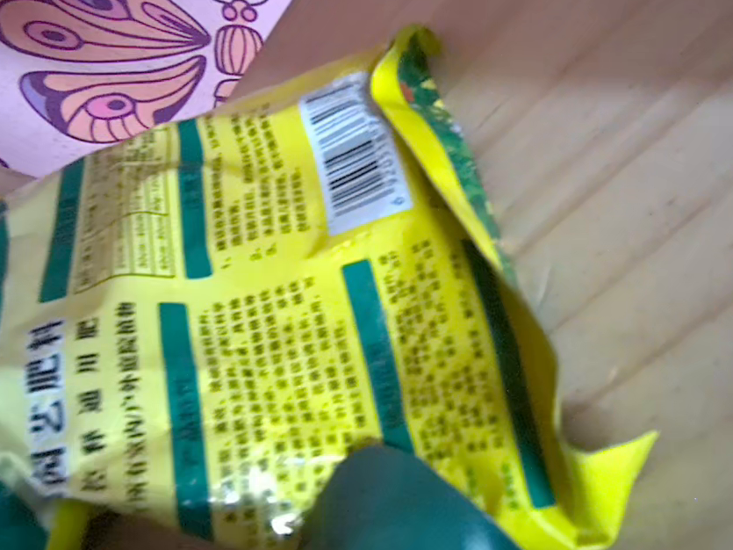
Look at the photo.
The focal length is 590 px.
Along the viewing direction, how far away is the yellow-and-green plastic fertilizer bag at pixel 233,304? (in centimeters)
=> 11.6
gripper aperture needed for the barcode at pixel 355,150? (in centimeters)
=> 1.7
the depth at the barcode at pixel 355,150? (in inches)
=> 4.9
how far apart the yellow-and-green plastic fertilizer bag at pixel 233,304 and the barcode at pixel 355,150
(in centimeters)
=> 3.9
